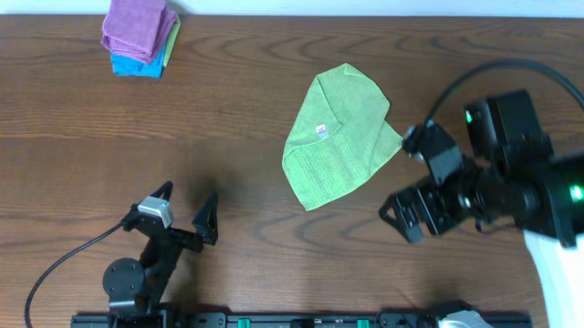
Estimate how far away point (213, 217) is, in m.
0.709
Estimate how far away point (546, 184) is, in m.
0.344
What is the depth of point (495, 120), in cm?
41.8
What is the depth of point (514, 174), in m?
0.381
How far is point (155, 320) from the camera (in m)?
0.623
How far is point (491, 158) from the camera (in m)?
0.440
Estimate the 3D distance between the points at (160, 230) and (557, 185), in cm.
54.5
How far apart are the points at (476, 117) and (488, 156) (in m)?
0.043
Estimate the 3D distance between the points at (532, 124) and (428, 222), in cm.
16.2
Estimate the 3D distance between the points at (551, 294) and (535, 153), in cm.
13.3
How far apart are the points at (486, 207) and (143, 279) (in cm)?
44.4
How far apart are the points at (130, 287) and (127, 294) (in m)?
0.010
